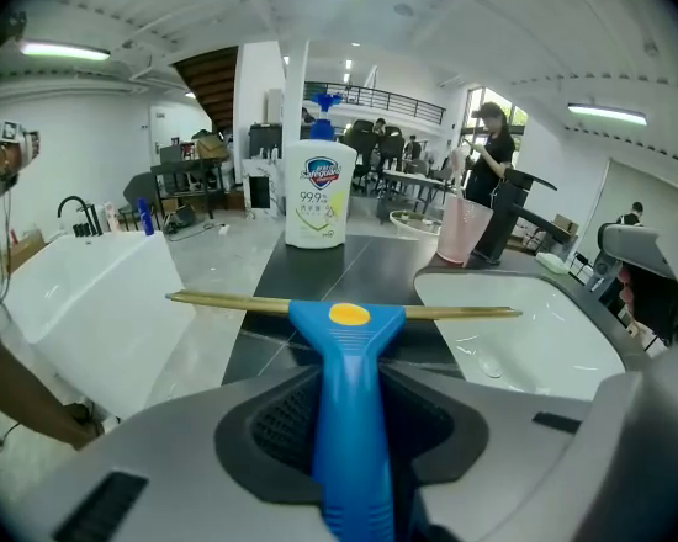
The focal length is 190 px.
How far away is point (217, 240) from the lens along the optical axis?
2160 millimetres

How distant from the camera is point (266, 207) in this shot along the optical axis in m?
2.663

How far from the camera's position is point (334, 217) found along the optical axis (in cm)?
27.4

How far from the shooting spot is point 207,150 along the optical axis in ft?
8.145

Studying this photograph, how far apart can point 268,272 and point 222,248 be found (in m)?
2.218

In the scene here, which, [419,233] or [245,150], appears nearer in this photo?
[419,233]

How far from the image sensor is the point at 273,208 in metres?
2.680

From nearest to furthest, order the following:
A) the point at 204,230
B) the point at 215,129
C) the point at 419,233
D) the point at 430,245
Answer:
the point at 430,245 → the point at 419,233 → the point at 204,230 → the point at 215,129

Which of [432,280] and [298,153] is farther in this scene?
[432,280]

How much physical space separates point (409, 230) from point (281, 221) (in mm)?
2010

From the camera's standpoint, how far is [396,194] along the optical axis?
10.798 feet

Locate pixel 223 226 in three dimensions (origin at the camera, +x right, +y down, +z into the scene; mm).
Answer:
(-1722, -672, 2520)

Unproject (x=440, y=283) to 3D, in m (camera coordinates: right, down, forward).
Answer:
(0.162, 0.021, 0.274)

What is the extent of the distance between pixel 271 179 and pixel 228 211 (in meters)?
1.225

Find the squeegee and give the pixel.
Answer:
(350,381)

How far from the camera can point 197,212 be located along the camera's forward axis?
2968mm

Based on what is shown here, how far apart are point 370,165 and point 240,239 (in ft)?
8.158

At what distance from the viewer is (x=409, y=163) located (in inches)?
120.90
